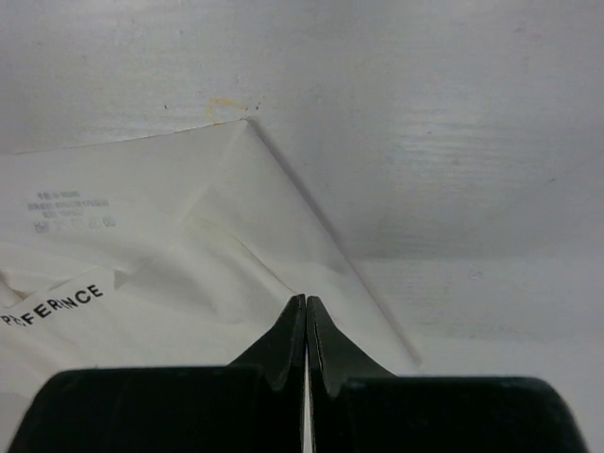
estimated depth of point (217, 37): 123 mm.
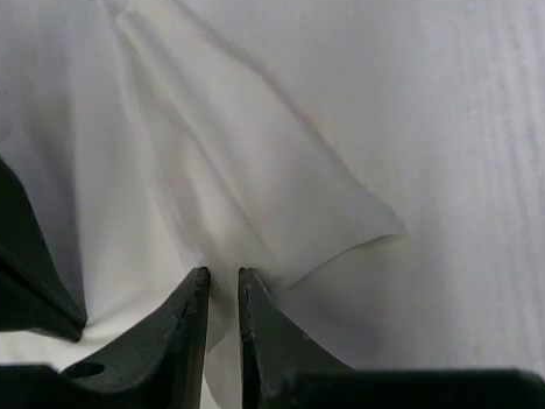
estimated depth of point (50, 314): 156 mm.
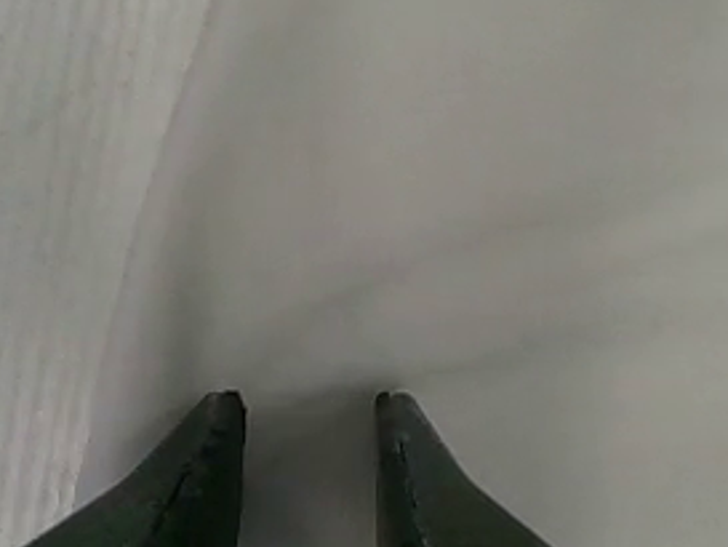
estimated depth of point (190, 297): 148 mm.
